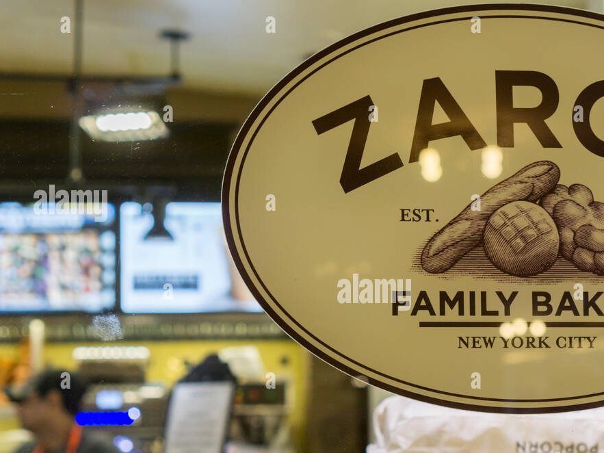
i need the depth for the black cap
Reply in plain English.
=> Around 2.63 m.
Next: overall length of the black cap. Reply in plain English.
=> Probably 0.25 m.
